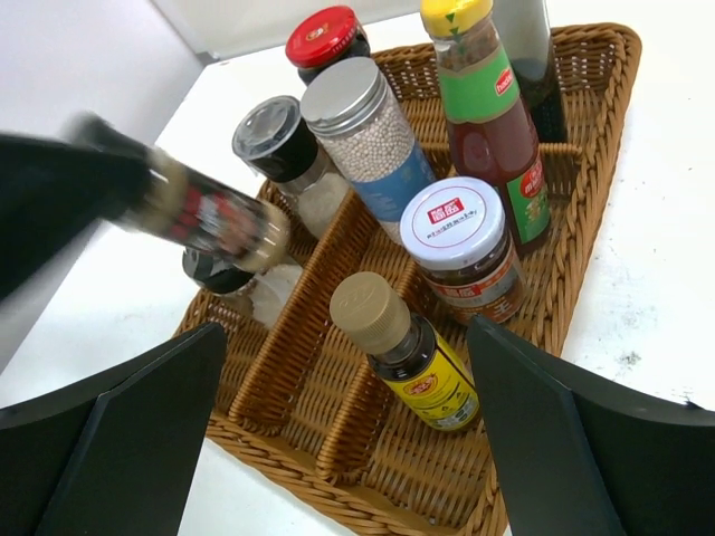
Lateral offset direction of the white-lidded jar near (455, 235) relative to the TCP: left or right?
right

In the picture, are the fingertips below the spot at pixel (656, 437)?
no

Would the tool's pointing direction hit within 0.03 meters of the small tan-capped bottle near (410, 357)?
no

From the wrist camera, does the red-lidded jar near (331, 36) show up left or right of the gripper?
left

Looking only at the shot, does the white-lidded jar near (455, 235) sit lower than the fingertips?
no

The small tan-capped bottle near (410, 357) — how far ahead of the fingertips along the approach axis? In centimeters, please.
1.9 centimeters

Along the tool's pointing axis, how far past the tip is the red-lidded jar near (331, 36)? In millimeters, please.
288 millimeters

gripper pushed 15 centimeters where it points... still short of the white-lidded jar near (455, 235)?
no

